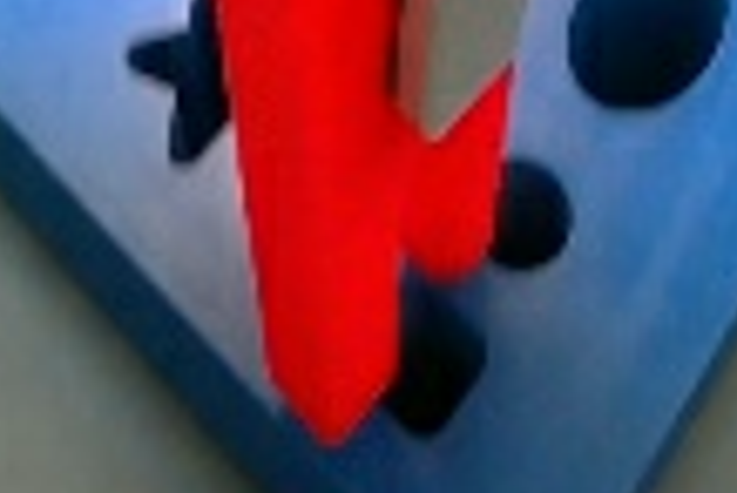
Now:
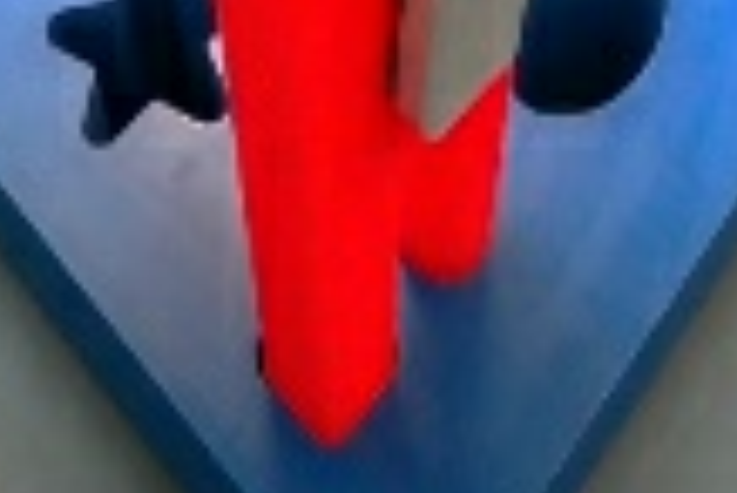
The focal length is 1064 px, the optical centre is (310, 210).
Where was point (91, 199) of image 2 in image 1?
[178, 218]
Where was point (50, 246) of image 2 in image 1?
[143, 268]
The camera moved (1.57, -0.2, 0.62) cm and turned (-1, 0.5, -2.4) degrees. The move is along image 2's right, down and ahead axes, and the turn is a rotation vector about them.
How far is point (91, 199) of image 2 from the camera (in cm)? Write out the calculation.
Same point in image 1: (178, 218)
Lens distortion: small
Corrected for the turn = (178, 218) rotated by (1, -0.5, 2.4) degrees = (169, 194)
Parallax in x = 169 - 91 = 78 px
Pixels from centre = 169 - 310 = -141 px
Depth = (focal length × move right - pixels from centre × move ahead) / parallax = (1064 × 1.57 - (-141) × 0.62) / 78 = (1670.48 - (-87.42)) / 78 = 1757.9 / 78 = 22.5 cm
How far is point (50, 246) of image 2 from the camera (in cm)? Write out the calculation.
Same point in image 1: (143, 268)
Lens distortion: small, but non-square pixels can throw off triangulation
Depth by eye ≈ 21.7 cm
